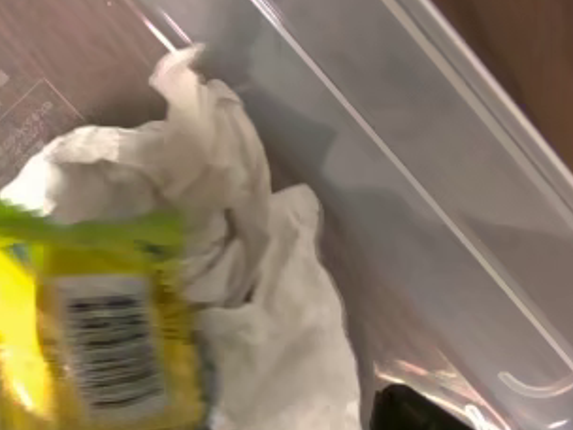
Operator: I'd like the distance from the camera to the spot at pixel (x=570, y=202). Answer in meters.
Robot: It's 0.219m away.
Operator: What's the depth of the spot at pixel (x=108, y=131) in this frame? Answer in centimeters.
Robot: Looks like 14.1cm.
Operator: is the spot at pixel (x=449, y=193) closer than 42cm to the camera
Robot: yes
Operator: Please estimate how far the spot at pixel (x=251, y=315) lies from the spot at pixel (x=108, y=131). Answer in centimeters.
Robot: It comes to 5.5cm.
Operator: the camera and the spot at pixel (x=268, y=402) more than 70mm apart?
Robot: yes
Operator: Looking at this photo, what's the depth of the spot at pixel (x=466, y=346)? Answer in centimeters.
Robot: Looks like 21.0cm.
